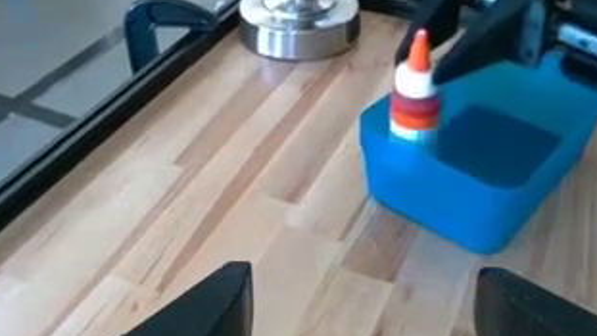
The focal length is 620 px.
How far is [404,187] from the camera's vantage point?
43.0 cm

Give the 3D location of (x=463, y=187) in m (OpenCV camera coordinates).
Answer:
(0.105, 0.012, 0.393)

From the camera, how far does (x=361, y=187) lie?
19.37 inches

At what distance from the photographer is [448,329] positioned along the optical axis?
1.245 feet

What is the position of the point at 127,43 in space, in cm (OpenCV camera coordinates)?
(-18.2, -13.3, 67.6)

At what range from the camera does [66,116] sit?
2.130 metres

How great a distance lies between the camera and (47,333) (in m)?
0.389

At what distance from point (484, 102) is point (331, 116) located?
13.7 centimetres

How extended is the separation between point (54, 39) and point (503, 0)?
2.474 m

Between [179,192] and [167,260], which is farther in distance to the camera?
[179,192]

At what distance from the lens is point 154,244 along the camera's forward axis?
446mm

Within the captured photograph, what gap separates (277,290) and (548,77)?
0.279 metres

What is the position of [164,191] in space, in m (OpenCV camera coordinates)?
(-0.105, 0.019, 0.494)

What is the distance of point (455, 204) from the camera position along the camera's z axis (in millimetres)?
406

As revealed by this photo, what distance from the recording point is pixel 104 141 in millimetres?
545

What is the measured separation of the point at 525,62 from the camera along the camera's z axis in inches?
16.30

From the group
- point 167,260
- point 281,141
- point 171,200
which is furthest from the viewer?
point 281,141

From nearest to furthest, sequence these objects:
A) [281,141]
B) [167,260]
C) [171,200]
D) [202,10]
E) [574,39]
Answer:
[574,39] < [167,260] < [171,200] < [281,141] < [202,10]

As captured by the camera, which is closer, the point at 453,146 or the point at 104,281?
the point at 104,281

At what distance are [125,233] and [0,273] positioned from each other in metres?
0.086

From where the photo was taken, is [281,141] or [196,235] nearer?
[196,235]

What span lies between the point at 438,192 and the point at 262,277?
0.131 metres

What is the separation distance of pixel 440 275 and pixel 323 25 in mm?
322
